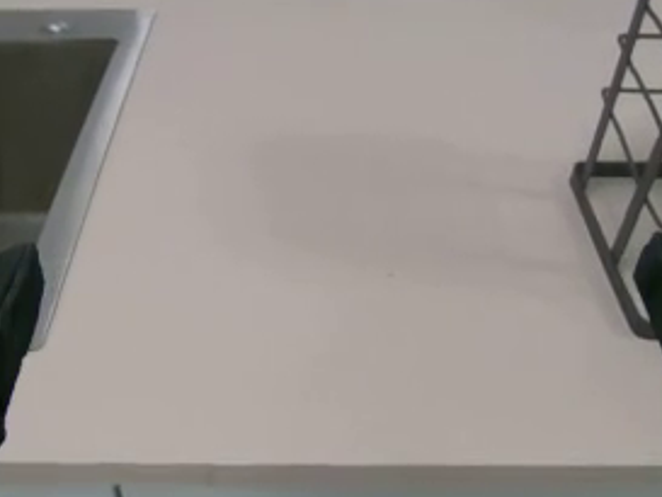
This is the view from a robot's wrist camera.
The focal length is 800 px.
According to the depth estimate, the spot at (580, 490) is 35 cm from the camera.
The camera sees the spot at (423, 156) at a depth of 53 cm.
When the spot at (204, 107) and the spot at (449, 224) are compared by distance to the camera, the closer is the spot at (449, 224).
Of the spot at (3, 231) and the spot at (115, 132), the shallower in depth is the spot at (115, 132).
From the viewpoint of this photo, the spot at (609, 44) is 67 cm away.
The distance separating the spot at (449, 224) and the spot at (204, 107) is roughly 21 cm.
